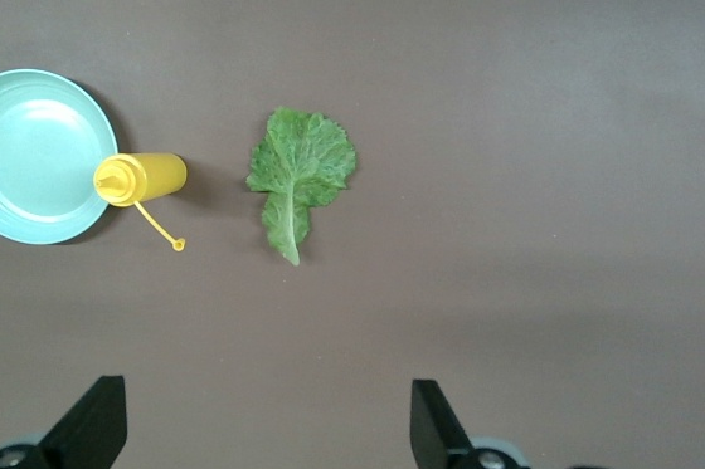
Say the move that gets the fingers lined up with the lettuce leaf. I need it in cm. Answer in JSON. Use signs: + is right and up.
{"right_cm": 1.3, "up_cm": 7.3}

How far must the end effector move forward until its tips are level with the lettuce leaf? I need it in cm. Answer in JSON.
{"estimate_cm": 39.3}

